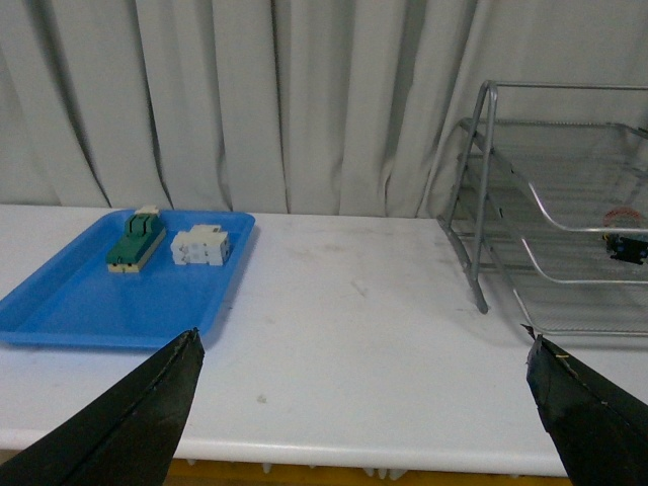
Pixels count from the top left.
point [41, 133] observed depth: 668mm
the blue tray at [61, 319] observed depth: 503mm
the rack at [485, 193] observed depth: 530mm
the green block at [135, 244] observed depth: 605mm
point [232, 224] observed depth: 709mm
